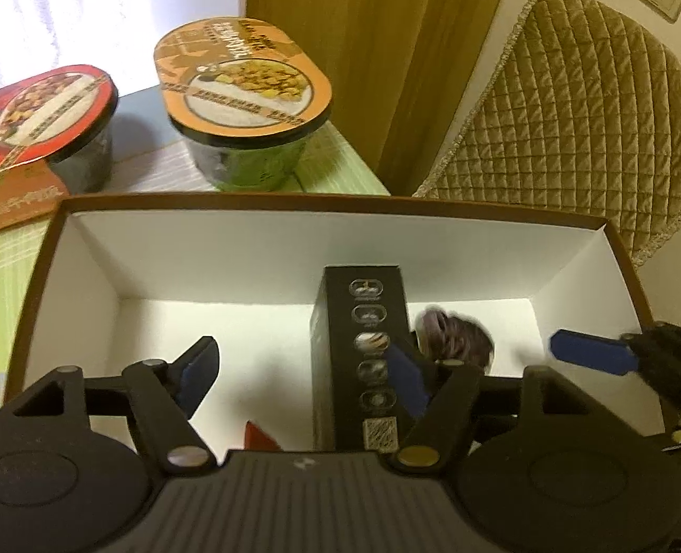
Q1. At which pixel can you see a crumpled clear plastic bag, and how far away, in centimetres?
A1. This photo doesn't show any crumpled clear plastic bag.

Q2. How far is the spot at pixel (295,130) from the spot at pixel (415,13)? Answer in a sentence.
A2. The segment joining the spot at pixel (295,130) and the spot at pixel (415,13) has a length of 41.9 centimeters.

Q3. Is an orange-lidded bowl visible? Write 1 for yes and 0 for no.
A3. 1

